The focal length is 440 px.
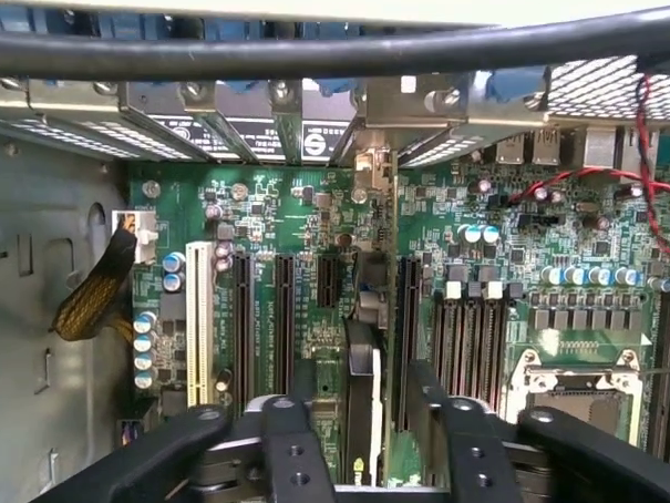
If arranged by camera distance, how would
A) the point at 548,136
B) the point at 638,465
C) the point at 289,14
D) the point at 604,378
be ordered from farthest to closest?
the point at 604,378 → the point at 548,136 → the point at 638,465 → the point at 289,14

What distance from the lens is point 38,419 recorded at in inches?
5.91

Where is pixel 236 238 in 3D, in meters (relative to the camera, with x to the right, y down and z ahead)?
(-0.048, -0.006, 0.213)

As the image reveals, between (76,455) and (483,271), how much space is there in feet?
0.660

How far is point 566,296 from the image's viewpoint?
0.228 m

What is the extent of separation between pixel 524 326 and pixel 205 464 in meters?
0.187

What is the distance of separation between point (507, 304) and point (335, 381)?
3.71 inches

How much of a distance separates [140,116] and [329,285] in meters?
0.122

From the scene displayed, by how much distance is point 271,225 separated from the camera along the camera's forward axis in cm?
21.4

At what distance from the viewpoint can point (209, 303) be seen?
0.678 ft

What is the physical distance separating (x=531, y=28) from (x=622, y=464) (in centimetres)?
7.9

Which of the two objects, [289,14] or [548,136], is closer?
[289,14]

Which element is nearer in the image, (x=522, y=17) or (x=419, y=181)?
(x=522, y=17)

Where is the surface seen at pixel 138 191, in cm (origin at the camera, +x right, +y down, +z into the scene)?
(-9.4, -2.9, 20.7)

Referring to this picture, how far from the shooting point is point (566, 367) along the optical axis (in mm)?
230

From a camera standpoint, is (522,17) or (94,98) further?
(94,98)

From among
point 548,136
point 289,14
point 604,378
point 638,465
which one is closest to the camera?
point 289,14

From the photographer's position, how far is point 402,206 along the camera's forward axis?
0.219 meters

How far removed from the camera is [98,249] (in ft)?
0.632

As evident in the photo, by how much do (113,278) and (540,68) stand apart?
5.52 inches

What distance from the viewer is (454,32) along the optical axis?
0.066 meters

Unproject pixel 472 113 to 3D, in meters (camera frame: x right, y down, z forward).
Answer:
(0.033, -0.033, 0.106)

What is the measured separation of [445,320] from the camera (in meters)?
0.221
